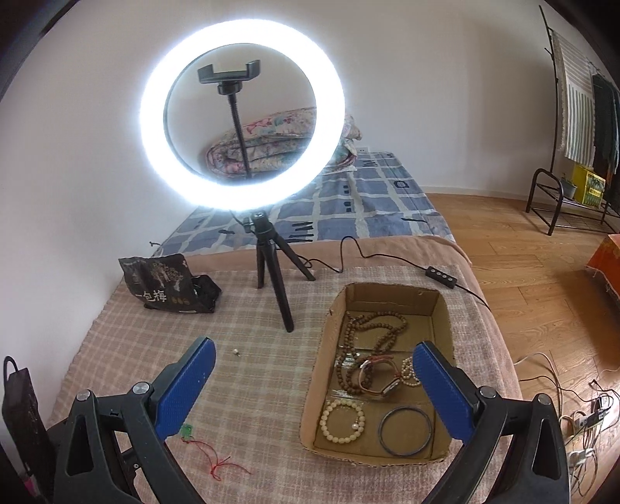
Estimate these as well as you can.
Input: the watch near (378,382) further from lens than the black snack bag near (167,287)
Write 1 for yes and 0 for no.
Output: 0
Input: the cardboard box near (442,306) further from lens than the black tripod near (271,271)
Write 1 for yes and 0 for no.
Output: 0
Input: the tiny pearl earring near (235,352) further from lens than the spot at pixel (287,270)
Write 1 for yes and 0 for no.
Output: 0
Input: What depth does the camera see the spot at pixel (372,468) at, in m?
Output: about 0.209 meters
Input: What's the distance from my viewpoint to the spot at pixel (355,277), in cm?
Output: about 48.0 centimeters
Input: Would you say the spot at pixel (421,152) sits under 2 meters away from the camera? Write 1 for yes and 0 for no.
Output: 1
